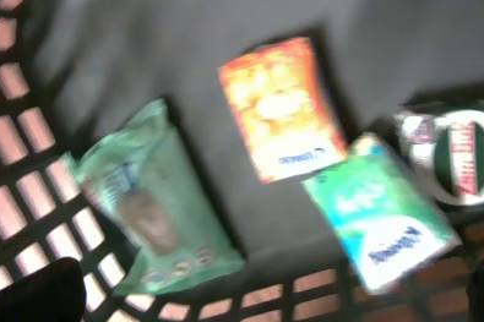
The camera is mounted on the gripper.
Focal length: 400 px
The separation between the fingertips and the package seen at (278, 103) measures 13.8 centimeters.
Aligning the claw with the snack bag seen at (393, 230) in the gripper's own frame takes 6.3 centimeters to the right and 5.9 centimeters down.
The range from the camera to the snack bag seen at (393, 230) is 20.5 centimeters.
